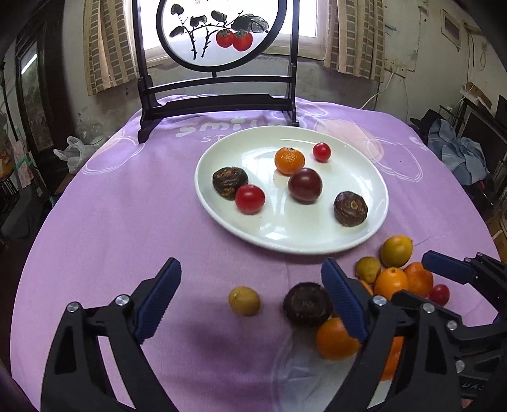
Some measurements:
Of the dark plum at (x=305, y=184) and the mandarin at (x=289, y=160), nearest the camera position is the dark plum.
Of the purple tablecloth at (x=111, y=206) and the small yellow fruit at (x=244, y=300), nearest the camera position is the small yellow fruit.
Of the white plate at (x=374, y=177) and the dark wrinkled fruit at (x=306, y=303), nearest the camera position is the dark wrinkled fruit.
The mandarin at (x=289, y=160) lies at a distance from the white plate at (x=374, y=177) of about 12.9 cm.
